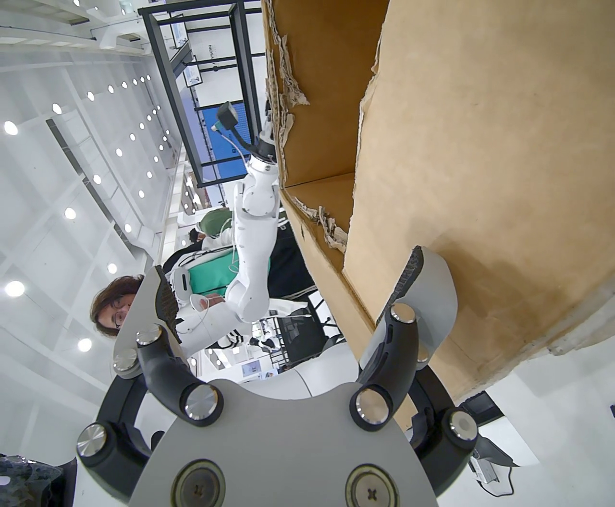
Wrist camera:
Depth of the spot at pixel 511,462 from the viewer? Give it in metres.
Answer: Depth: 0.572 metres.
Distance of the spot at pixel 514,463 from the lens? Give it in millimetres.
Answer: The spot at pixel 514,463 sits about 563 millimetres away.
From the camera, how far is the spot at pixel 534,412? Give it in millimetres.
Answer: Depth: 209 millimetres.
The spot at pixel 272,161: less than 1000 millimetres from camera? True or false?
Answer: True
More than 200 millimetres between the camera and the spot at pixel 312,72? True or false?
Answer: True
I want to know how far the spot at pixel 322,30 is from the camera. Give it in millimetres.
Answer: The camera is 227 millimetres from the spot at pixel 322,30.
